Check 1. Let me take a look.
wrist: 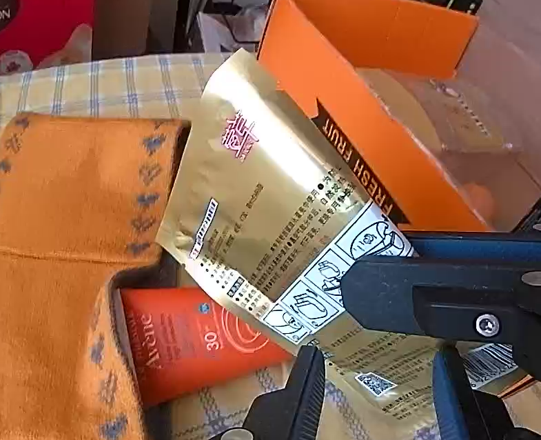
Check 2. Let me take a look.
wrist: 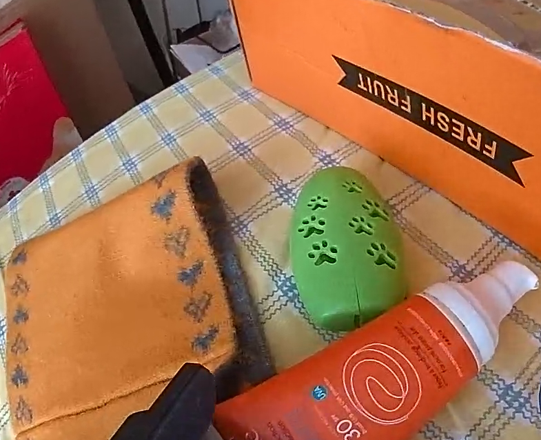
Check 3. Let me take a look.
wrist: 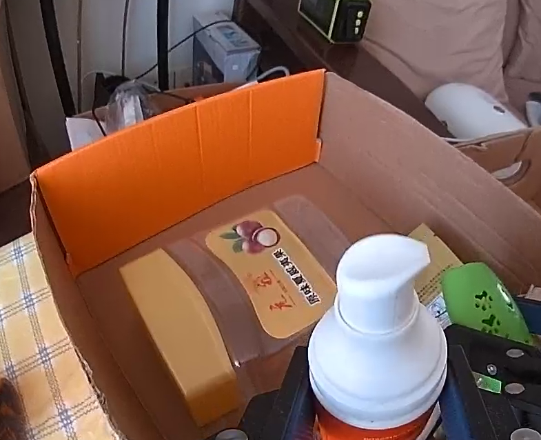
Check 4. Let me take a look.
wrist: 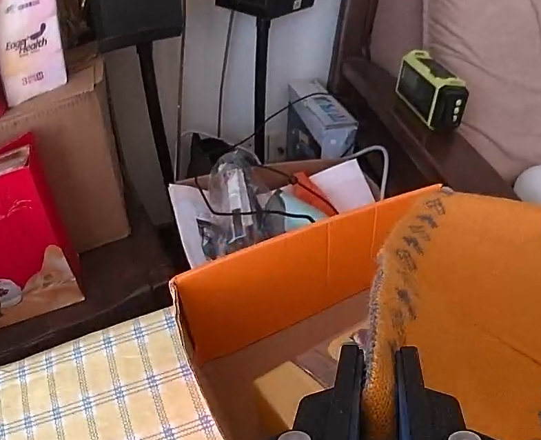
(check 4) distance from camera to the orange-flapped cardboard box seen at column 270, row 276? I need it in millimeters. 301 mm
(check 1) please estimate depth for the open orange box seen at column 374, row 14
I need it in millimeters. 324 mm
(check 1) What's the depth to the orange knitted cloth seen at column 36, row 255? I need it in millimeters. 194 mm
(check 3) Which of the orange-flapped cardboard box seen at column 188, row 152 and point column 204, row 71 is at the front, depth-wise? The orange-flapped cardboard box seen at column 188, row 152
